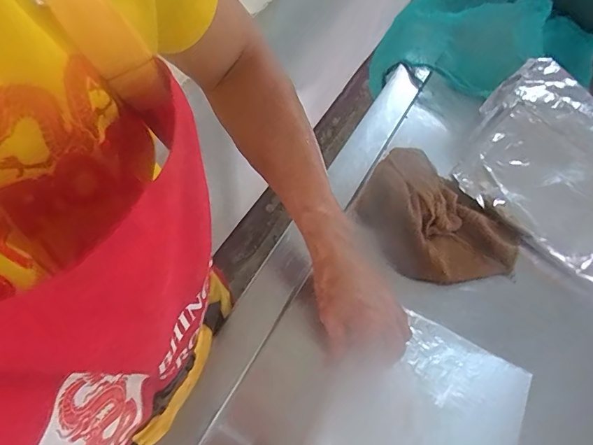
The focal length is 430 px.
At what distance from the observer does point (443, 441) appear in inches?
19.34

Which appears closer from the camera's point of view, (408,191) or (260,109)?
(260,109)

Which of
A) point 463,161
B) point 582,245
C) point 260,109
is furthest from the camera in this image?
point 463,161

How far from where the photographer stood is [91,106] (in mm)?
192

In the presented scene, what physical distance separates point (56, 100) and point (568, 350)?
2.161 ft

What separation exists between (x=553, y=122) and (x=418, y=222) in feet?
0.887

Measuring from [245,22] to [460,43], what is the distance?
47.3 cm

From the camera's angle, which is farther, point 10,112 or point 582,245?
point 582,245

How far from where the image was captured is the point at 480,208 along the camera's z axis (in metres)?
0.604

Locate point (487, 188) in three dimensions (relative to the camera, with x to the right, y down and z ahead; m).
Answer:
(0.269, -0.048, 0.603)

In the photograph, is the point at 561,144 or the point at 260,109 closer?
the point at 260,109

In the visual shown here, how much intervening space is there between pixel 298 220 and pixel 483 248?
0.282m

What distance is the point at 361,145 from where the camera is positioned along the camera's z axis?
634 millimetres

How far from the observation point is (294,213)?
45.8 centimetres

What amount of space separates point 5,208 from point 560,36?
91.7 cm

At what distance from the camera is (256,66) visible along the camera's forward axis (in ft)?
1.324

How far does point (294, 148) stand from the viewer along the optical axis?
0.431 metres

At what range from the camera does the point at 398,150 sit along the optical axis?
0.633 meters

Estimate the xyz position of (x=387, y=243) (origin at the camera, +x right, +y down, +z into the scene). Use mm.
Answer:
(124, 29, 584)

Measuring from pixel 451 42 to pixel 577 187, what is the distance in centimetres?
31.4

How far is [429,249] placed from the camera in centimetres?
55.1

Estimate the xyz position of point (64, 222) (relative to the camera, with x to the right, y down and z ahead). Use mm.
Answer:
(-118, 0, 218)

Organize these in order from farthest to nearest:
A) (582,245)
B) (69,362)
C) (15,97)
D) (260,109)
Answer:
(582,245) → (260,109) → (69,362) → (15,97)
